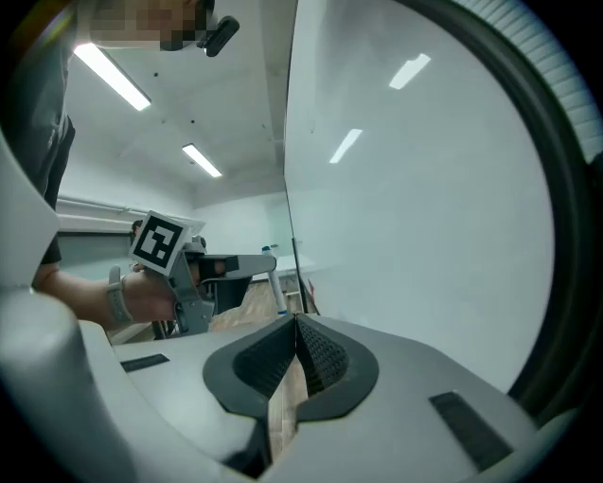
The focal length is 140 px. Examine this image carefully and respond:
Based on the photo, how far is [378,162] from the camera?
0.359 ft

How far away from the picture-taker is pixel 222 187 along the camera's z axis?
11.580ft

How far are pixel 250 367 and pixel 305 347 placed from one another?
0.043 m

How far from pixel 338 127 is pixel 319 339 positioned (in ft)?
0.757

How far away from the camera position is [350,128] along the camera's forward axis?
134mm

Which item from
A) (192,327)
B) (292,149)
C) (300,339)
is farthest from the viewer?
(292,149)

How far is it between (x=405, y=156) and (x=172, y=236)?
0.759 ft

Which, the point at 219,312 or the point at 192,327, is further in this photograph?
the point at 219,312

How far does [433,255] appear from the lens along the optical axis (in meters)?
0.073

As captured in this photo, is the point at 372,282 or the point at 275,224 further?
the point at 275,224

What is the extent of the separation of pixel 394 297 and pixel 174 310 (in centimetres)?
25.0

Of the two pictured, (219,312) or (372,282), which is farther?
(219,312)

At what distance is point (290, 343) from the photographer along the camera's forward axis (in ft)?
0.303

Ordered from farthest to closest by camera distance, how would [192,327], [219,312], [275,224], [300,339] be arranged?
[275,224] > [219,312] > [192,327] > [300,339]

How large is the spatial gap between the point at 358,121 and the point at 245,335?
207 mm

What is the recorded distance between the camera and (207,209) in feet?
11.624

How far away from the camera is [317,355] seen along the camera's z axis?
0.075 metres

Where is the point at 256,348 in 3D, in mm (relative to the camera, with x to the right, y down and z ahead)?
(-24, 57, 64)

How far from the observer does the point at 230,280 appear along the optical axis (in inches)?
7.96

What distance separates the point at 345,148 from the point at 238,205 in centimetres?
394.3

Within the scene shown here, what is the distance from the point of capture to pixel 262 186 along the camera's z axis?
361.0 cm

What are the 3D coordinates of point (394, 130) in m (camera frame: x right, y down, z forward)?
(0.070, -0.084, 0.080)

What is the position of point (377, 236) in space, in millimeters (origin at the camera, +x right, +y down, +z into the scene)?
(75, -5, 133)
